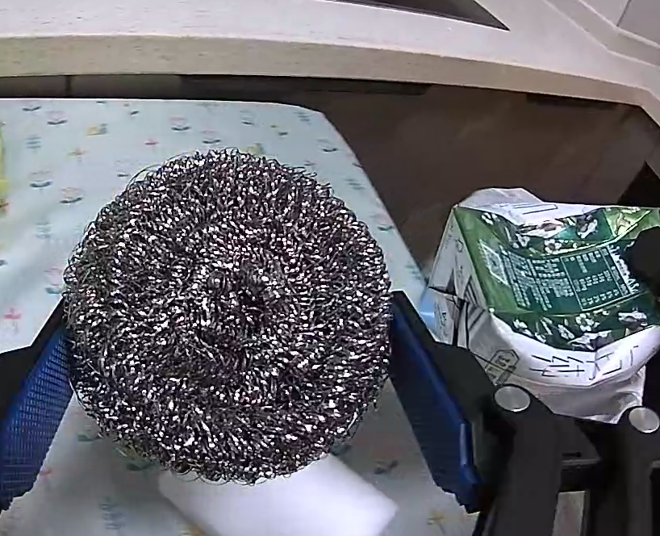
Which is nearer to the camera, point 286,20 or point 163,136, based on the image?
point 163,136

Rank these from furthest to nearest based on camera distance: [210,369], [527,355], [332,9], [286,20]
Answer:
[332,9] > [286,20] > [527,355] > [210,369]

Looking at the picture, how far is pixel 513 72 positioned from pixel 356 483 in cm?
55.2

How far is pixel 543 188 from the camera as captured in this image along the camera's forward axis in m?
0.947

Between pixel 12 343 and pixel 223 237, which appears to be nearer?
pixel 223 237

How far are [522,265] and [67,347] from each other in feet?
0.458

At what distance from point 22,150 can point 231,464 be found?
1.138ft

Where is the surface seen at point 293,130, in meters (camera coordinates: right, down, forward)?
(-0.033, -0.128, 0.451)

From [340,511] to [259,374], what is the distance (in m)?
0.166

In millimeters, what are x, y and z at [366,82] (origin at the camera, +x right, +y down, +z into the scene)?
(45, -199, 516)

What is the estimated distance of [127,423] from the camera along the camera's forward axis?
3.65 inches

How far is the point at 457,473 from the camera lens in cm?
7.7

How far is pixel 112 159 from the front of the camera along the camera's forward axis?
356 mm

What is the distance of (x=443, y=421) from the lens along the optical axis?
85mm

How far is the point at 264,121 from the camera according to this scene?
446 mm

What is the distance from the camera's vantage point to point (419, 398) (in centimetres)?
9.8

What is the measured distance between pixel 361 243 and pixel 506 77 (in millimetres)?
583

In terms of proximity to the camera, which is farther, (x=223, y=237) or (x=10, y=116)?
(x=10, y=116)

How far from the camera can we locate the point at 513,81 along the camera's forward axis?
0.610m

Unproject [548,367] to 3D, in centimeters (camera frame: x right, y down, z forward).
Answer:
(7.1, 3.4, 14.8)

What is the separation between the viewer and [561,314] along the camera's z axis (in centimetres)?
15.8

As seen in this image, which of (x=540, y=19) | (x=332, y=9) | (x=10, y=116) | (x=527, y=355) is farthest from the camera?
(x=540, y=19)
